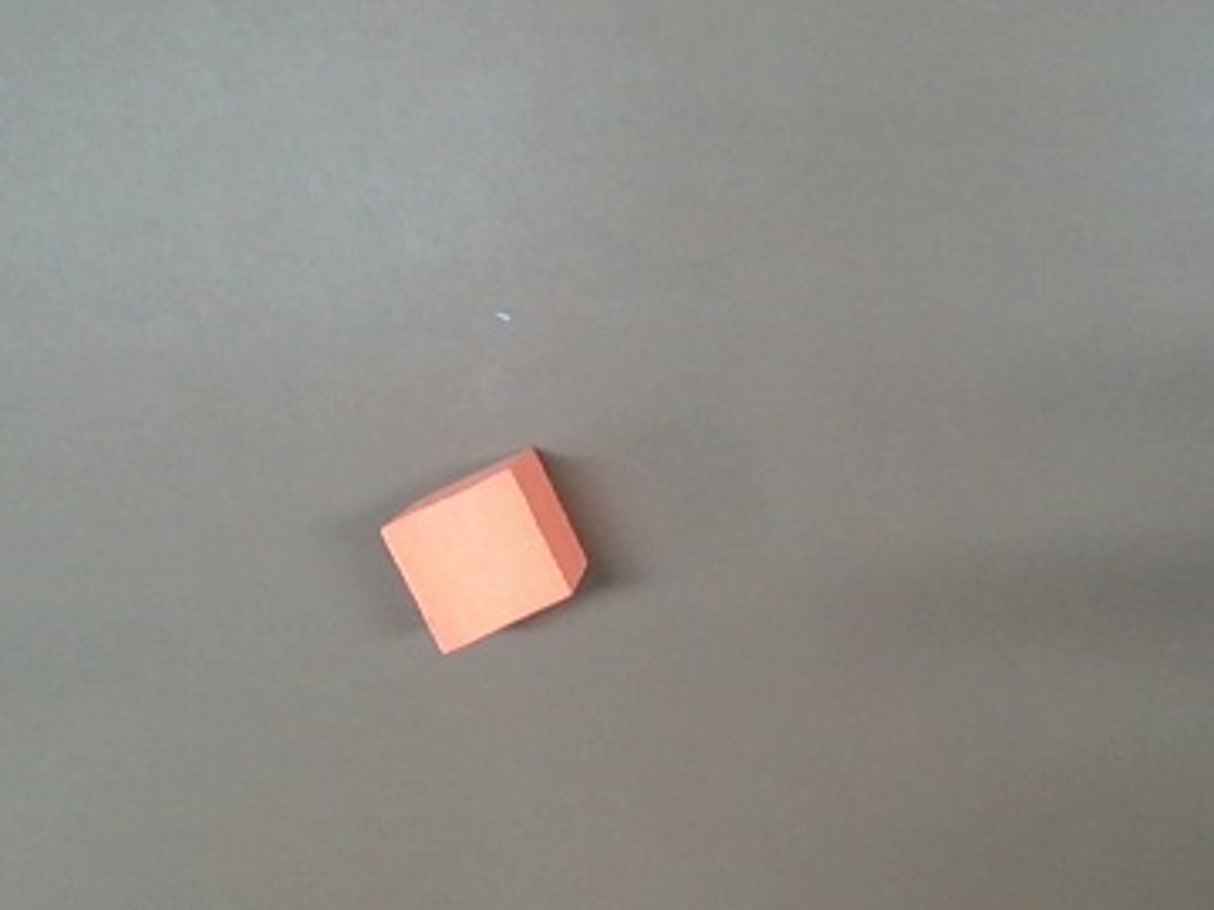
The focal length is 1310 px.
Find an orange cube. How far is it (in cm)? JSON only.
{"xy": [487, 554], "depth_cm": 52.5}
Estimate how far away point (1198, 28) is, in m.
0.542
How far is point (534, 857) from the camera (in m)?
0.615
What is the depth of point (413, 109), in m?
0.557
